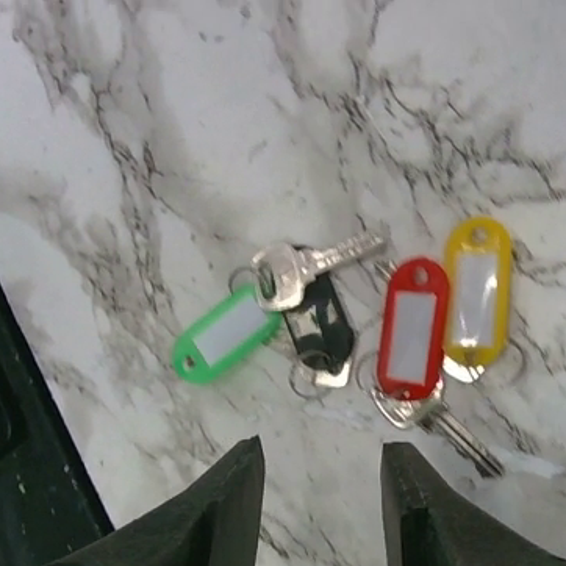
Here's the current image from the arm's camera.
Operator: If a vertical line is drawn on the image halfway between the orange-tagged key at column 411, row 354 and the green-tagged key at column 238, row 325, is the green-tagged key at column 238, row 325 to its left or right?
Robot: left
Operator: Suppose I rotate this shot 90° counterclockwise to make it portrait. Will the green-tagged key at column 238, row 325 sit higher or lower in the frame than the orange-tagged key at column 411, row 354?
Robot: lower
